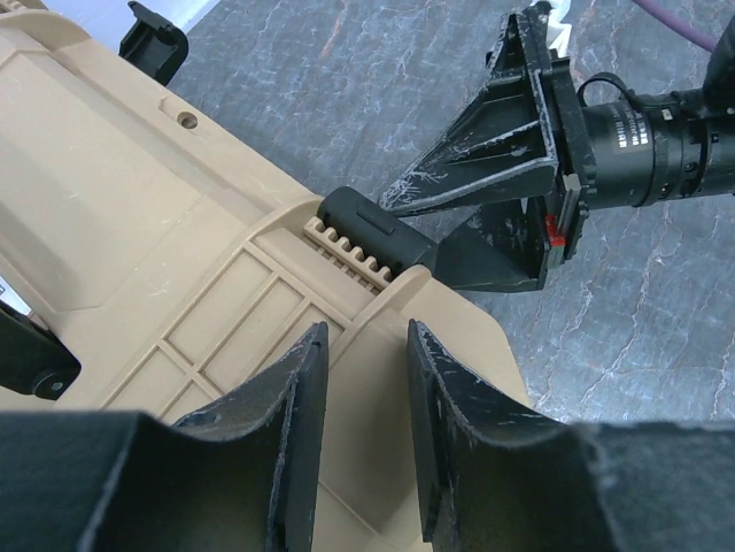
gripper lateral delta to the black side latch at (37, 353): 13.2 centimeters left.
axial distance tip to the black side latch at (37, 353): 1.0 centimeters.
